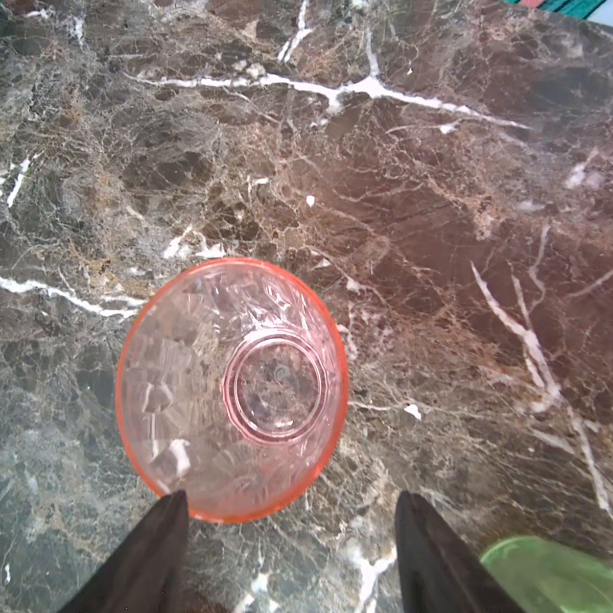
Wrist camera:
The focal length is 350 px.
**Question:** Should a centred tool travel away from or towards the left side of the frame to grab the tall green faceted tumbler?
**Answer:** Away from.

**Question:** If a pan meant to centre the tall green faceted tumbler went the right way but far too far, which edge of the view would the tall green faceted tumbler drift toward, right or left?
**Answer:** Left.

